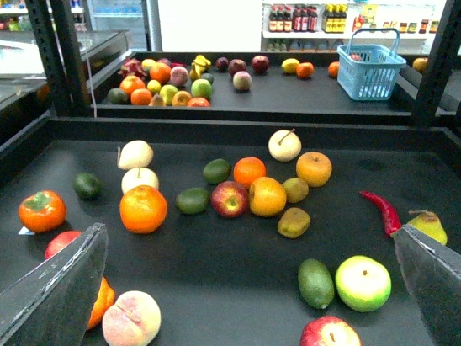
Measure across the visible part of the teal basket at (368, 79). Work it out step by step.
Real span: about 31.5 cm
Edges: (340, 64), (405, 64)
Span in the image = 405 - 340 = 65 px
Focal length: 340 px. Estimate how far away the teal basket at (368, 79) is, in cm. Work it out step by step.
Distance = focal length * real span / span in the image = 340 * 31.5 / 65 = 164.8 cm
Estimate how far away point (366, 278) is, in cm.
51.6
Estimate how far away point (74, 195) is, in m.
0.803
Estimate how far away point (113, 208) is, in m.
0.762
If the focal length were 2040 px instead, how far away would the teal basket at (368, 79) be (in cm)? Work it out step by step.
Distance = focal length * real span / span in the image = 2040 * 31.5 / 65 = 988.6 cm
